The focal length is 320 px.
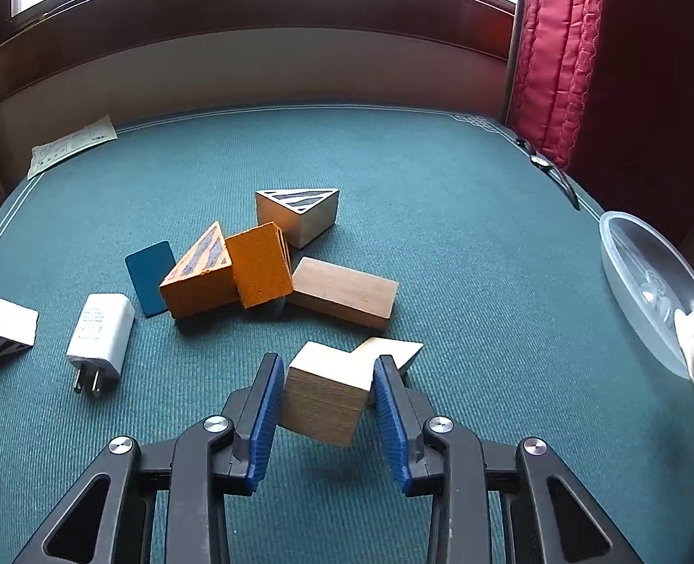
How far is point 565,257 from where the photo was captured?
25.5 centimetres

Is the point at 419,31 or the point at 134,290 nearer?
the point at 134,290

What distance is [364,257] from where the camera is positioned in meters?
0.22

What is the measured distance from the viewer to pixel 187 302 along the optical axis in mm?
161

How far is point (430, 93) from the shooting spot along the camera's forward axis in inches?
19.80

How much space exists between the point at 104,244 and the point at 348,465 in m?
0.23

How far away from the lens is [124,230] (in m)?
0.21

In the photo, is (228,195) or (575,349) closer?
(575,349)

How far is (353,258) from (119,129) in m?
0.41

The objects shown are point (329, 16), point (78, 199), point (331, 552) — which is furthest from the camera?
point (329, 16)

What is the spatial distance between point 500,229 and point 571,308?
0.313ft

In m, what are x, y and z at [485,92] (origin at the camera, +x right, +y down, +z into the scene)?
(0.280, -0.371, 0.521)

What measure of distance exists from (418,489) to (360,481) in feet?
0.23

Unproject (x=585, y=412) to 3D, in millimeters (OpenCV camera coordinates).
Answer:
(153, 82, 152)

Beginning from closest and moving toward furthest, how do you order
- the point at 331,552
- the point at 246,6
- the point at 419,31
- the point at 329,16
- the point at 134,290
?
the point at 331,552, the point at 134,290, the point at 246,6, the point at 329,16, the point at 419,31

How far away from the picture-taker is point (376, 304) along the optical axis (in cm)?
17.6

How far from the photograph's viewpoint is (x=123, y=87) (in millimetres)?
344

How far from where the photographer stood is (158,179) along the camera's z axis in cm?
26.3

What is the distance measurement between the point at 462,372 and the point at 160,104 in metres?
0.53

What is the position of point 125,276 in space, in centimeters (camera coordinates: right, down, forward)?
(-14.9, -0.3, 18.2)

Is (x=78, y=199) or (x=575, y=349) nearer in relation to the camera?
(x=575, y=349)

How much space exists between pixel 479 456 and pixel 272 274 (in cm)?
13.6

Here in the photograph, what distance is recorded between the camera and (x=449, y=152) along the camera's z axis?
0.36 metres
